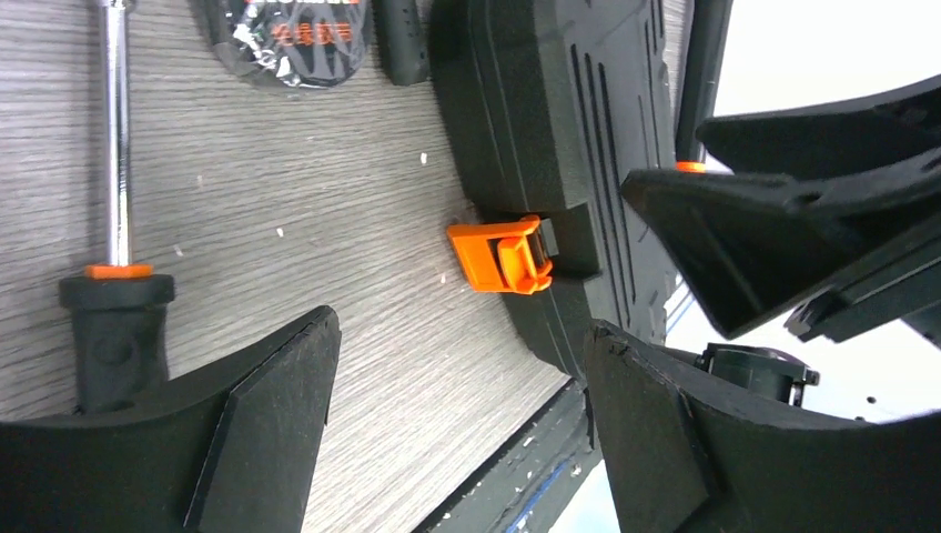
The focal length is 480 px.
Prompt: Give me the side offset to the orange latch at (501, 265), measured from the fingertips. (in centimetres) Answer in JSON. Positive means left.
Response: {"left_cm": -1.9}

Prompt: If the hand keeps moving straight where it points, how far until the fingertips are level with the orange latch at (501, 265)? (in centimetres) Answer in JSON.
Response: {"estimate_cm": 7.3}

